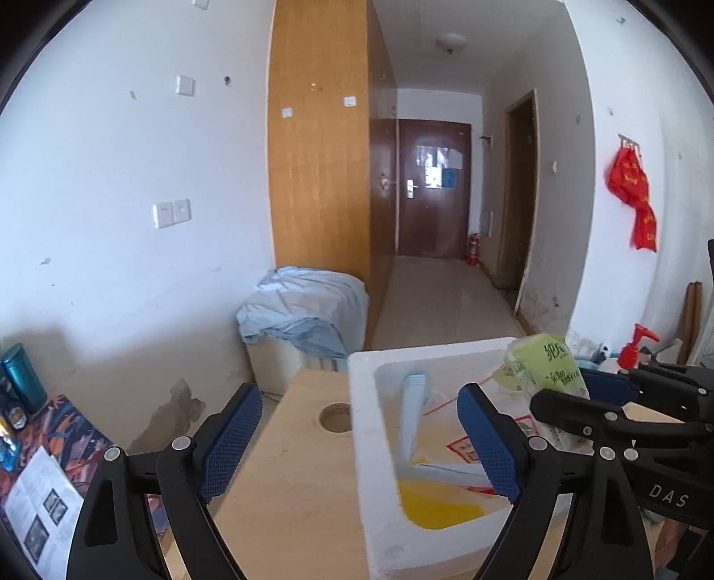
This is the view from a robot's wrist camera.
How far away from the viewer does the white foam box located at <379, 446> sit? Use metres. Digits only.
0.151
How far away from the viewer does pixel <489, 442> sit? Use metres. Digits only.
0.081
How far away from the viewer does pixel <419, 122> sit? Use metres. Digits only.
3.058
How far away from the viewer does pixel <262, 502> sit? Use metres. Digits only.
0.243
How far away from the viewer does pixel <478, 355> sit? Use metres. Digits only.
0.235
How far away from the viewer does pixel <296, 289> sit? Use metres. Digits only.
1.408
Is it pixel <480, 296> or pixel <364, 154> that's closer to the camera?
pixel <364, 154>
